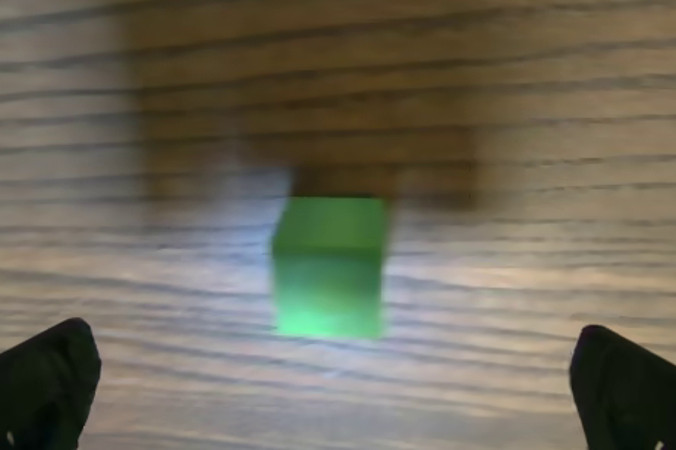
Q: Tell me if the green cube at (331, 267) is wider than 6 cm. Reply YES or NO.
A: NO
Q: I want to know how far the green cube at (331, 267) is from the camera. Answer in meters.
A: 0.112 m
